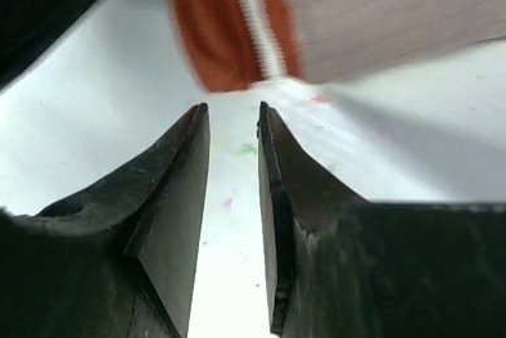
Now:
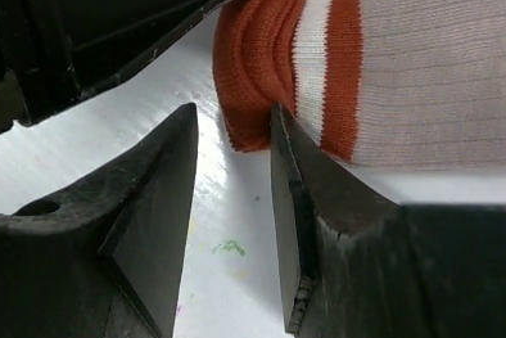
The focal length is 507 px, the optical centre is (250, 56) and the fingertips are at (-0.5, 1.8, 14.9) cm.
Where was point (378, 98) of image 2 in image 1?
[309, 16]
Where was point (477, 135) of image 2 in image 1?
[404, 26]
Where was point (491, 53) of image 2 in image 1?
out of view
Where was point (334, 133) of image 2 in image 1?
[286, 59]
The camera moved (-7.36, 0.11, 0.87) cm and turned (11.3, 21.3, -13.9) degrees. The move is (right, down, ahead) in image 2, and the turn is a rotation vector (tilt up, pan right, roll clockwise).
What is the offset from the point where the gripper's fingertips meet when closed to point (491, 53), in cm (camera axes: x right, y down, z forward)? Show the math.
Match in image 1: out of view, so can't triangulate
Depth by eye ~ 14.7 cm
Right of the camera = (x - centre x) * depth / focal length = (491 - 250) * 14.7 / 507 = 7.0 cm
Down from the camera = (y - centre y) * depth / focal length = (53 - 56) * 14.7 / 507 = -0.1 cm
Offset = (right, down, depth) - fingertips = (7.0, -0.1, 14.7) - (-0.5, 1.8, 14.9) = (7.5, -1.9, -0.2) cm
Between the fingers? no
